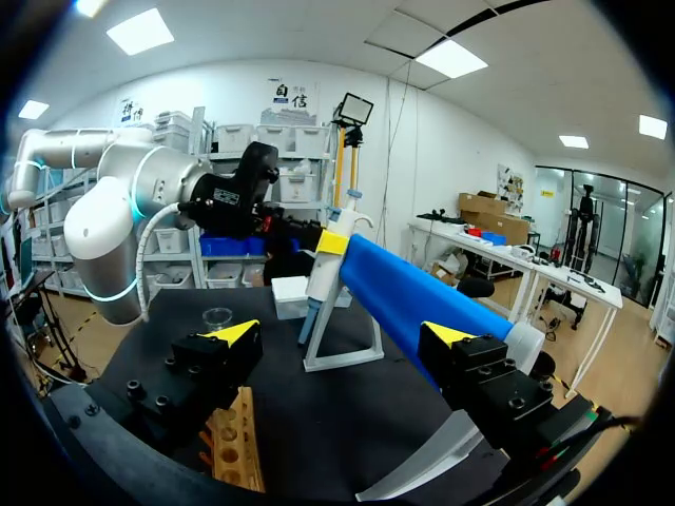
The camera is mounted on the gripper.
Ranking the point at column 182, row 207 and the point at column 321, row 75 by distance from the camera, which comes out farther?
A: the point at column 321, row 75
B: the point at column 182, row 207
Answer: A
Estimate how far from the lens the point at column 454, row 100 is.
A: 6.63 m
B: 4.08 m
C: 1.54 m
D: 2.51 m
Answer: D
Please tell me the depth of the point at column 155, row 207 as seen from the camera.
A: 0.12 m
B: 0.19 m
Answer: B
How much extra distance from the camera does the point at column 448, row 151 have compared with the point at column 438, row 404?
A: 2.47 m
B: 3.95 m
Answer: A
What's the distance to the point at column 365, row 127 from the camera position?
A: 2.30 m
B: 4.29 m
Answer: A
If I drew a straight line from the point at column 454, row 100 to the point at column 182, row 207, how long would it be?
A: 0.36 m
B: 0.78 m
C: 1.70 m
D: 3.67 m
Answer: D
